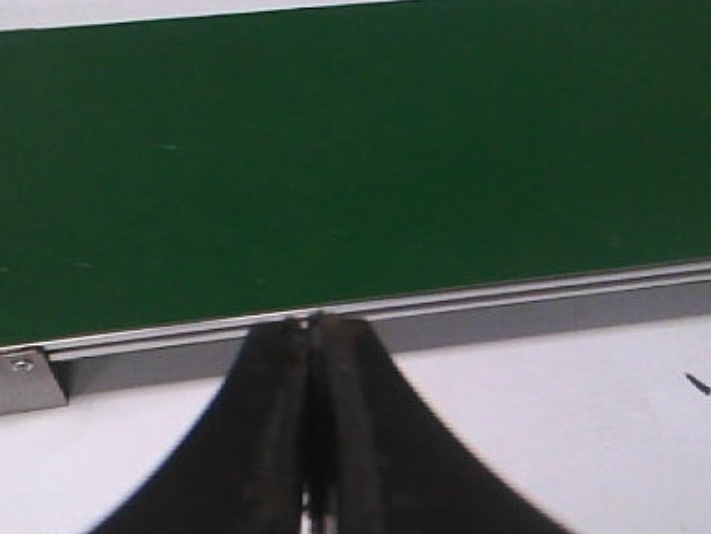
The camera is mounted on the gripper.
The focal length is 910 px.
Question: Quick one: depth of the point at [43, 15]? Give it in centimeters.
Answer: 48.4cm.

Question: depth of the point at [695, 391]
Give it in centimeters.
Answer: 43.7cm.

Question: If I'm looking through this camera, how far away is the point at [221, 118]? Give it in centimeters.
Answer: 38.9cm.

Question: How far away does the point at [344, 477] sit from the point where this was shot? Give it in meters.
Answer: 0.087m.

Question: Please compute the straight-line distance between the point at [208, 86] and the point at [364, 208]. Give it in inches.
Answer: 3.5in.

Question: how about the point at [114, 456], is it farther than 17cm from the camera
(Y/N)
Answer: Y.

